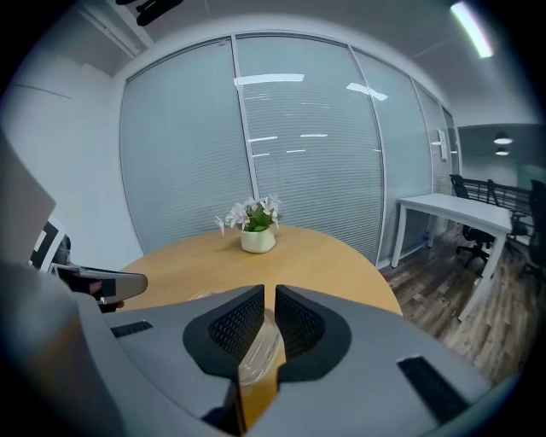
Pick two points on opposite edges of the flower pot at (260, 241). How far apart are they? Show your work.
Actual size: about 11.8 cm
Edges: (242, 242), (275, 239)
Size in the image = sqrt((275 - 242)^2 + (242 - 239)^2) = 33 px
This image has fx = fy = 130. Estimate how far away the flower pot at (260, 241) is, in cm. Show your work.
Depth = focal length * actual size / size in the image = 130 * 11.8 / 33 = 46.5 cm
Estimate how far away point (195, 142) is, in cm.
68.3
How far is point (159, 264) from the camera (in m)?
0.428
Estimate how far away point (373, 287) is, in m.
0.211
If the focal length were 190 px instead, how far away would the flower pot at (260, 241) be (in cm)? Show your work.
Depth = focal length * actual size / size in the image = 190 * 11.8 / 33 = 67.9 cm
